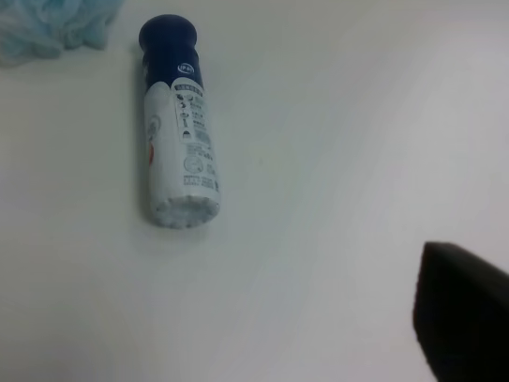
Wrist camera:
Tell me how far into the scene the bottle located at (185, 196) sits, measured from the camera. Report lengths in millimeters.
roughly 365 mm
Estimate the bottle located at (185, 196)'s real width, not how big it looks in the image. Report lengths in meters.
roughly 0.045 m
